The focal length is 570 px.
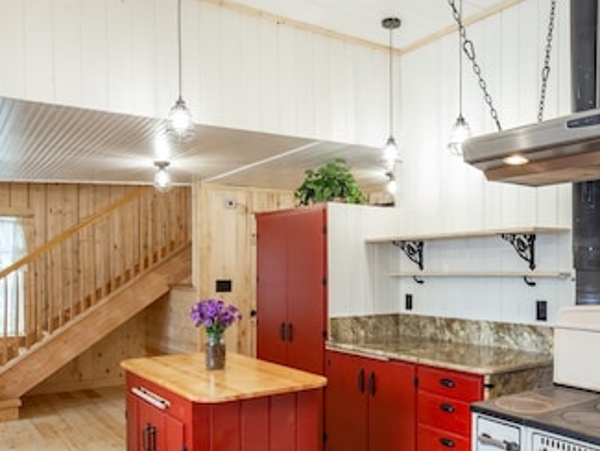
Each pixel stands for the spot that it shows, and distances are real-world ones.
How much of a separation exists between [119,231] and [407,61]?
15.1 feet

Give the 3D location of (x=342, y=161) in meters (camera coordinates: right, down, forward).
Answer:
(0.34, -0.48, 4.52)

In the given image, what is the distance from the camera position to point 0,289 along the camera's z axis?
22.0 feet

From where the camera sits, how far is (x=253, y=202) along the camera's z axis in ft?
21.4

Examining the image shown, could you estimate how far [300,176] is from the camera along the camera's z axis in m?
5.91

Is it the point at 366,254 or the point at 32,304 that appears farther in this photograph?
the point at 32,304

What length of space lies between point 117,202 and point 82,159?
2266 millimetres

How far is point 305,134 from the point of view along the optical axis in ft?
13.5

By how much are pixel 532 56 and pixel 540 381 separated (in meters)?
1.90

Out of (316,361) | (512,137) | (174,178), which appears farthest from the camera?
(174,178)

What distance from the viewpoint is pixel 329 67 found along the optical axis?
4235 mm

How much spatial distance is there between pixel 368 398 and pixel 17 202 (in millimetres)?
5343

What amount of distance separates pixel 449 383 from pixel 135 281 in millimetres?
4820

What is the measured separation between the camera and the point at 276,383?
8.20ft

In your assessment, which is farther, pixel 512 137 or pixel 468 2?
pixel 468 2

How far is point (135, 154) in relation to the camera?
15.6ft

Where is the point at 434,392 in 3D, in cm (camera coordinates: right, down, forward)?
(74, 91, 300)

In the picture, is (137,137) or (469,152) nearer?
(469,152)

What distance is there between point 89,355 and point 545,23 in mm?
6383

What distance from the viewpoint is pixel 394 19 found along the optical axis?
3.95 metres

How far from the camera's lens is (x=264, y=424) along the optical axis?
2.40 metres

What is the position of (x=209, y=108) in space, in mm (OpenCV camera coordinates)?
(-551, -717, 3752)

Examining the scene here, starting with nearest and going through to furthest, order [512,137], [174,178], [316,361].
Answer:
[512,137]
[316,361]
[174,178]
